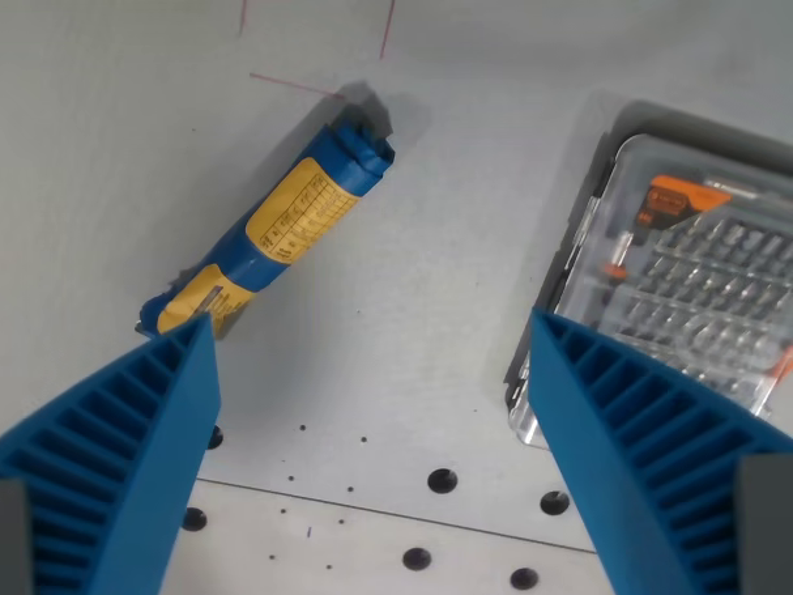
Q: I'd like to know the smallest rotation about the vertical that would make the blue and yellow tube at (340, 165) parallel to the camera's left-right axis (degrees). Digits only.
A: 43
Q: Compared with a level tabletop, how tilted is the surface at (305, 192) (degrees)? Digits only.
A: 35
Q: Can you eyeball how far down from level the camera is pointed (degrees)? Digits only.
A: 65
